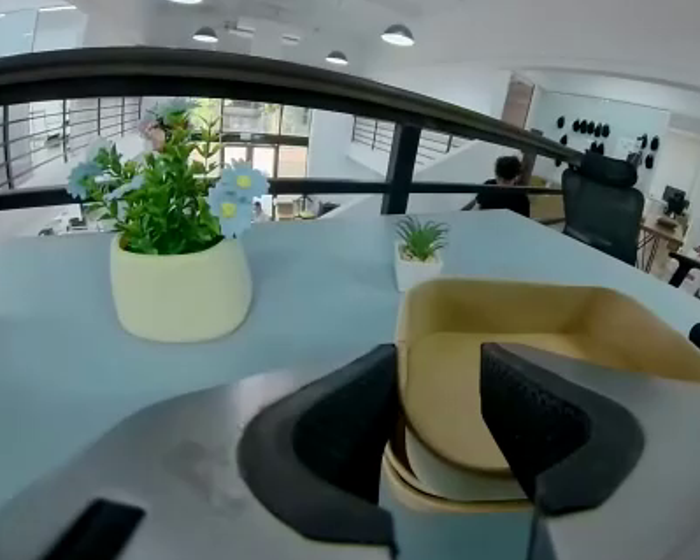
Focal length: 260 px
1. Give an estimate of the distance between the surface at (560, 160) and the surface at (604, 122). Reply in plain English.
It's about 4.1 m.
2. What's the depth to the surface at (681, 297)? Reply in plain English.
Looks like 0.3 m.
3. The surface at (635, 125) is less than 1 m from camera, true? Answer yes or no.
No.
4. is the surface at (485, 276) further away than 0.3 m from cam
Answer yes or no.
Yes.
5. Which one is less deep in the scene, the surface at (560, 160) or the surface at (557, 79)? Reply in plain English.
The surface at (560, 160) is nearer the lens.
6. what is distance of the surface at (678, 209) to the camera
Reply in plain English.
2.0 m.
7. How far does the surface at (604, 122) lie from the point of view of this shot? Reply in plain English.
Around 2.5 m.
8. If you measured straight from the surface at (678, 209) to the surface at (557, 79) with a ruler, what would you get? Reply in plain English.
Just about 3.1 m.
